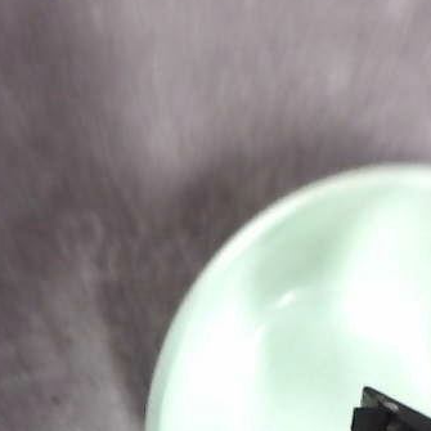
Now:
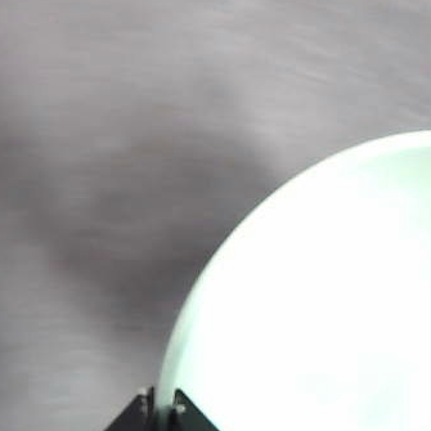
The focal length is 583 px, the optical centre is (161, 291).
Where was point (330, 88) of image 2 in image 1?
out of view
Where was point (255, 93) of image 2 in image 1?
out of view
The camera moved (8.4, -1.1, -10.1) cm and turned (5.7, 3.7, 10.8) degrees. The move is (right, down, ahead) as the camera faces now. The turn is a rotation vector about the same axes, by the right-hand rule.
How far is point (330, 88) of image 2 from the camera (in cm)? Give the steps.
In image 1: out of view, so can't triangulate
Estimated depth ≈ 37.7 cm
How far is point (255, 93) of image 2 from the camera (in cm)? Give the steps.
In image 1: out of view, so can't triangulate
Estimated depth ≈ 36.4 cm
